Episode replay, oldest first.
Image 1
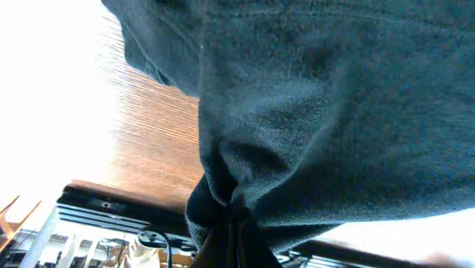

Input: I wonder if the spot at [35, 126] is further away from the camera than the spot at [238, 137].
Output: Yes
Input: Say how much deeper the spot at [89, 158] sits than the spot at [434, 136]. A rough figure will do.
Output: 7 cm
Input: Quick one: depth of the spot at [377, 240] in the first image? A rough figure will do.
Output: 35 cm
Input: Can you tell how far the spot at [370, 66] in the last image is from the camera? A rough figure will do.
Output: 13 cm
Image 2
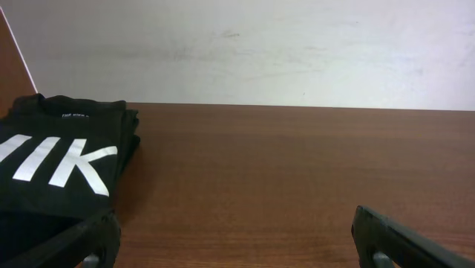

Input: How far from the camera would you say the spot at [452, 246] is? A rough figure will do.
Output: 28 cm
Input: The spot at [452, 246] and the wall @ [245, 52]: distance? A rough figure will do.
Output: 49 cm
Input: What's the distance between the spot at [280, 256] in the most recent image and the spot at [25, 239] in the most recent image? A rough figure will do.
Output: 27 cm
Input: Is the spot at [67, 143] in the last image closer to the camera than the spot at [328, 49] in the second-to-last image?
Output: No
